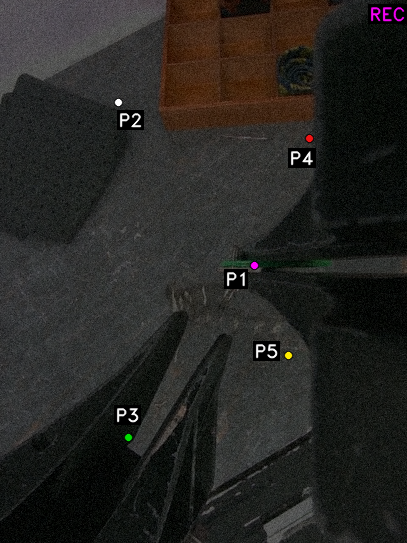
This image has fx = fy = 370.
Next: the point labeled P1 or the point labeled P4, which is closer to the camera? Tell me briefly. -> Should be the point labeled P1.
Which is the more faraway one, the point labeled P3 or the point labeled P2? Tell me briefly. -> The point labeled P2.
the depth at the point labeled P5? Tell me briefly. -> About 0.452 m.
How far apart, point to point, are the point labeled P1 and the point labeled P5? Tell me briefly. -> approx 0.357 m
